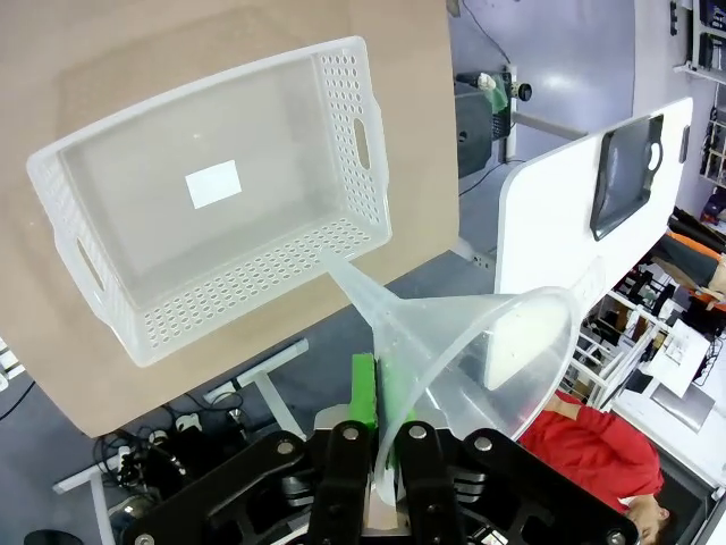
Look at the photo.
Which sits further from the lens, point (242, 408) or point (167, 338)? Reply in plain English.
Point (242, 408).

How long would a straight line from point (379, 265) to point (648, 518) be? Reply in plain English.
roughly 167.0 centimetres

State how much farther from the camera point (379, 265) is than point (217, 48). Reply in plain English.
Roughly 23.7 centimetres.

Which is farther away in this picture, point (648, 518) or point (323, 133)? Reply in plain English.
point (648, 518)

